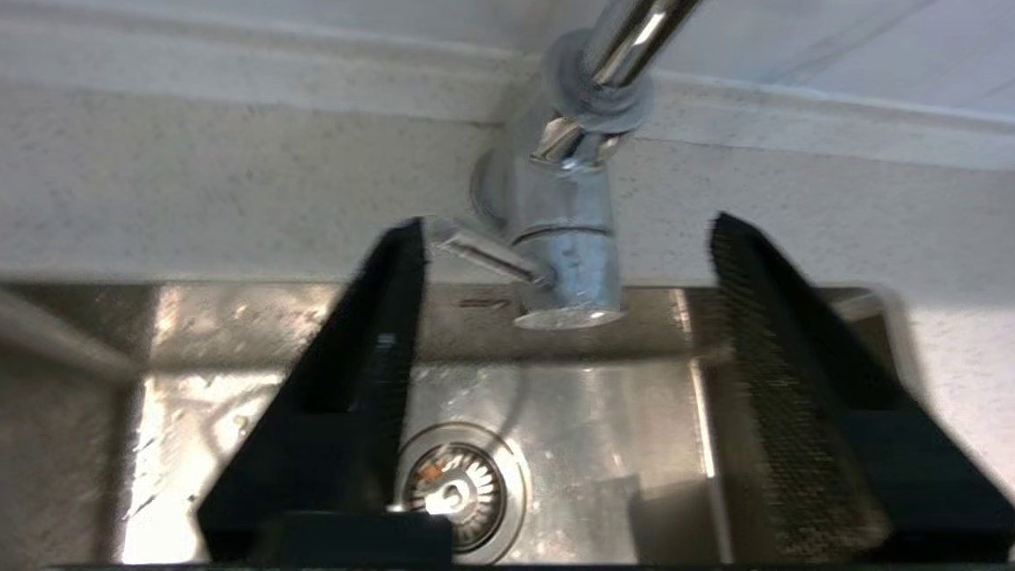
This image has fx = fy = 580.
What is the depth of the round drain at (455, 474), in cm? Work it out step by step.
True size ≈ 12.1 cm
Edge pixels: (417, 434), (515, 537)
Apparent size = √((515 − 417)² + (537 − 434)²) = 142 px
Depth = focal length × true size / apparent size = 580 × 12.1 / 142 = 49.4 cm
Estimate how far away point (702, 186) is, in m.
0.38
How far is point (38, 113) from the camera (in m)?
0.27
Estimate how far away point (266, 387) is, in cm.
46.6
